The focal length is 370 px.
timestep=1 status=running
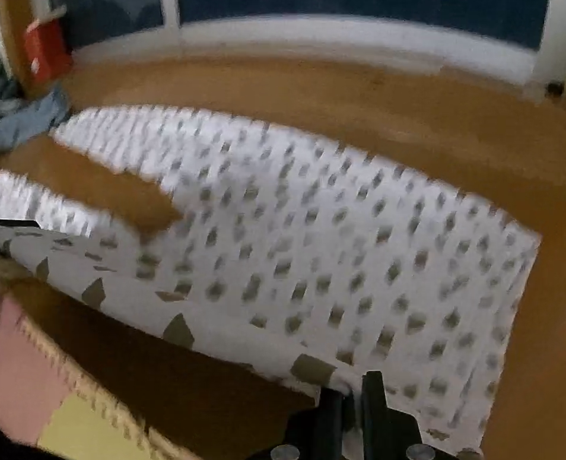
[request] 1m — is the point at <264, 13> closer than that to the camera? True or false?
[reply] true
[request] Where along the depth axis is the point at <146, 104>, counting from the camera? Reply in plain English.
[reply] Maybe 0.726m.
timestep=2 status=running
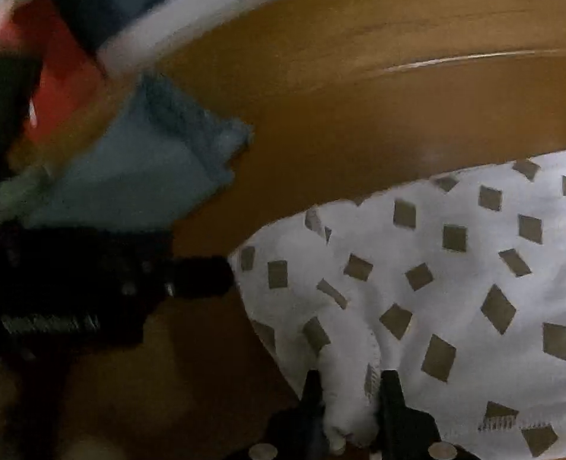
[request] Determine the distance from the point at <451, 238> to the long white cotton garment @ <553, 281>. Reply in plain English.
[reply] Around 0.058m.
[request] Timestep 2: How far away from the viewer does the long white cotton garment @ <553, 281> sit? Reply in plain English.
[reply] I'd estimate 0.138m.
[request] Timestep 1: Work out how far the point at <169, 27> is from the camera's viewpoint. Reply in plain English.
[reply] The depth is 0.694m.
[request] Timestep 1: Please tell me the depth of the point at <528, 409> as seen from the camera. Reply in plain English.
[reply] Maybe 0.203m.
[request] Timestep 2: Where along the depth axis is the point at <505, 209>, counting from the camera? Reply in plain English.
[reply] The depth is 0.170m.
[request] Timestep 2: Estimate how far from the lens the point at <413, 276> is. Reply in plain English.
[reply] That's 0.174m.
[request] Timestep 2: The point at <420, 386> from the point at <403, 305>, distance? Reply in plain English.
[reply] approx 0.041m
